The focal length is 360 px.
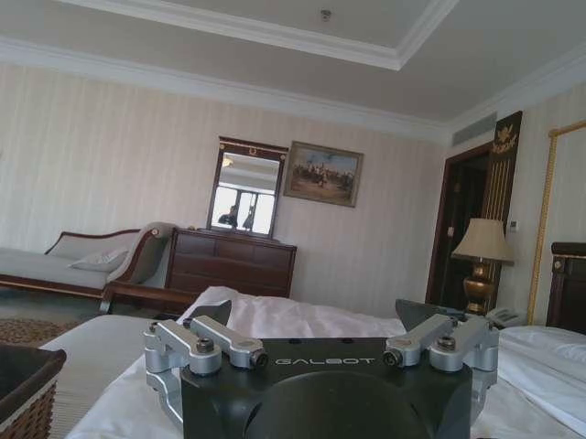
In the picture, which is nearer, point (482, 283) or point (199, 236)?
point (482, 283)

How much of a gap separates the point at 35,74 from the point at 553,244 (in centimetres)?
479.9

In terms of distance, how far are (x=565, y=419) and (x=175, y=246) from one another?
9.747 feet

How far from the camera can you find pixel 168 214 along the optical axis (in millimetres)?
3728

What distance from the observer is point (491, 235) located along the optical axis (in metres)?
2.617

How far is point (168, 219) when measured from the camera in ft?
12.226

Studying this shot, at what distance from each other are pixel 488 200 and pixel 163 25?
3.069 m

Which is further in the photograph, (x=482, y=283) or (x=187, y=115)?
(x=187, y=115)

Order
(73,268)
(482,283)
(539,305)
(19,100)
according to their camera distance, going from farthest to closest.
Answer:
(19,100), (73,268), (482,283), (539,305)

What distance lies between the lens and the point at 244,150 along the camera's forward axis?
3.790 meters

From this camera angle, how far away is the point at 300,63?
10.466 feet

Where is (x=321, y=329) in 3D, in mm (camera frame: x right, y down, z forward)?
(104, 408, 1393)

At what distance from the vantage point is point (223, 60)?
3.346 metres

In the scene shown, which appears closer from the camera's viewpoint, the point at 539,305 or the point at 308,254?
the point at 539,305

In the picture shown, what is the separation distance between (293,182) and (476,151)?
1815mm

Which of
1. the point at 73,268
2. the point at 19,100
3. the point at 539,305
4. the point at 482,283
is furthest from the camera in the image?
the point at 19,100

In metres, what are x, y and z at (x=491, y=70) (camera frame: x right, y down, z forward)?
(1.554, -1.213, 2.837)

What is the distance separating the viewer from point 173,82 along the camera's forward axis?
3.783m

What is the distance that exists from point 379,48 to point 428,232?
2024 millimetres

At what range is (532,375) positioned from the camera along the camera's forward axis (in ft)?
3.540

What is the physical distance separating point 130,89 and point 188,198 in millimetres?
1295

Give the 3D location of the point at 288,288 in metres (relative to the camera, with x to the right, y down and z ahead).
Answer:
(-0.055, 0.602, 3.369)

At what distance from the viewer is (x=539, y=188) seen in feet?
8.403
